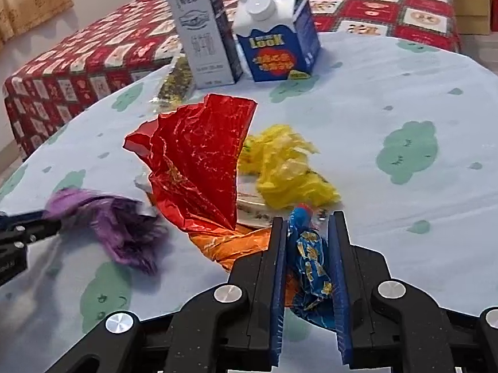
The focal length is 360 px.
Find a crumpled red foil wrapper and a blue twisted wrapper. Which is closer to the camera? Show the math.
Crumpled red foil wrapper: at (202, 163), depth: about 15.9 cm
Blue twisted wrapper: at (311, 266), depth: about 10.5 cm
Compare the depths: 10.5 < 15.9
Closer to the camera: blue twisted wrapper
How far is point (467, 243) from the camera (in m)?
0.17
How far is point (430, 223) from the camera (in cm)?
19.5
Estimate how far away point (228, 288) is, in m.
0.08
